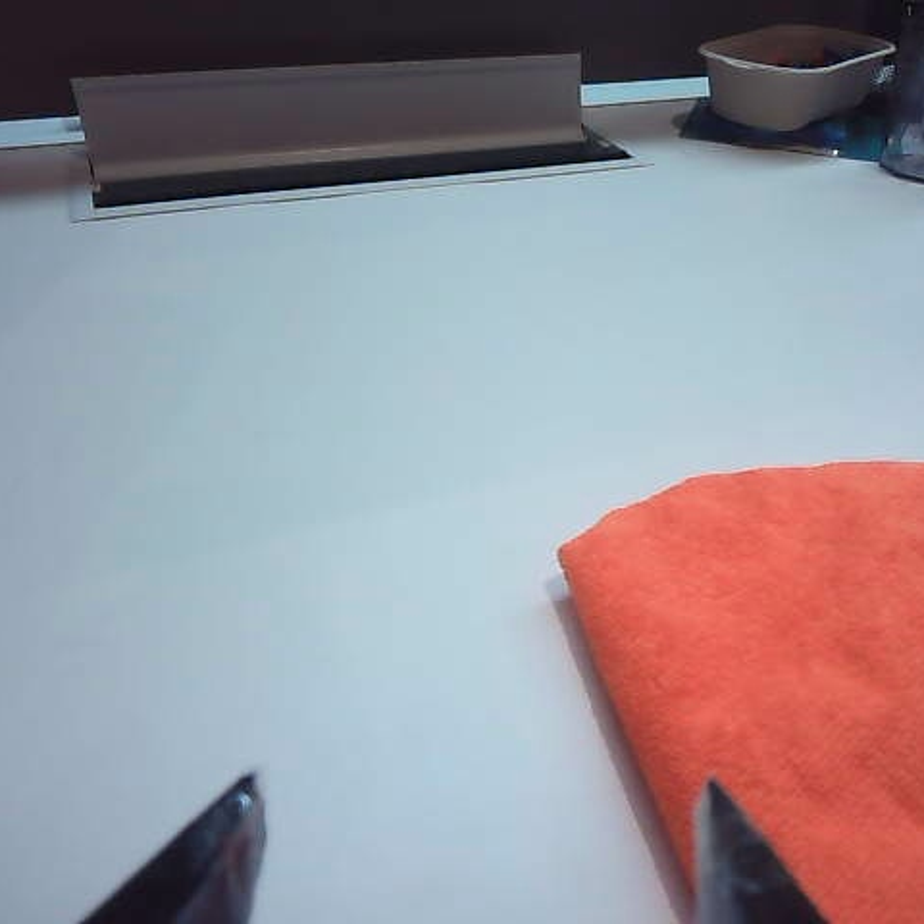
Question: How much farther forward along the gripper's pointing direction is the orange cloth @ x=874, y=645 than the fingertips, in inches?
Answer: About 5.1 in, forward only.

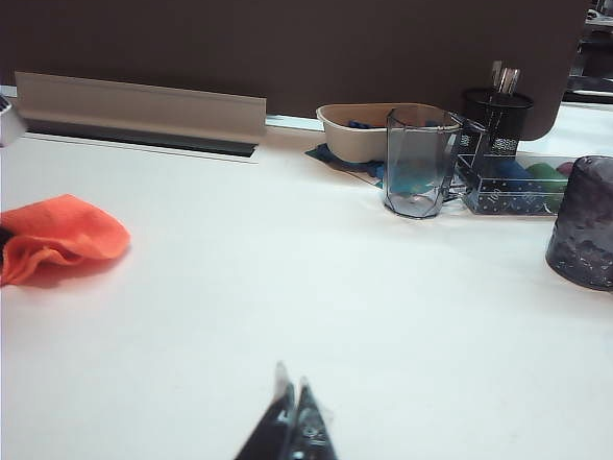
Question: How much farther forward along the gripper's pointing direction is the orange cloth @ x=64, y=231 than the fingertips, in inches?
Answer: About 9.4 in, forward only.

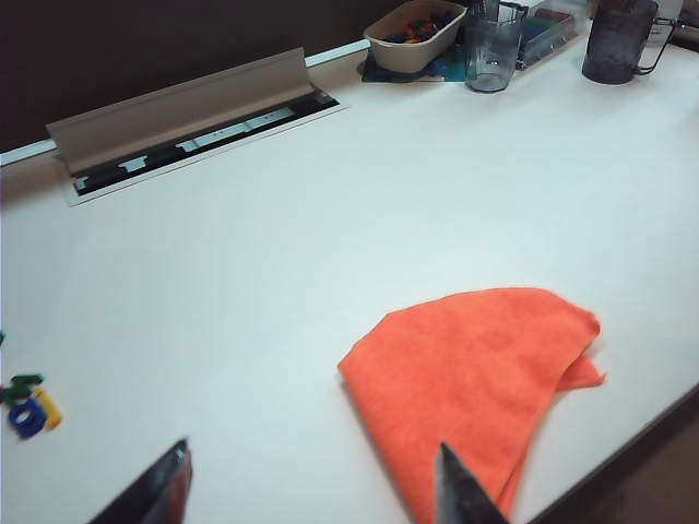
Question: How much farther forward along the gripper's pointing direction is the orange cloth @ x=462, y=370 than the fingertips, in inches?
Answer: About 8.8 in, forward only.

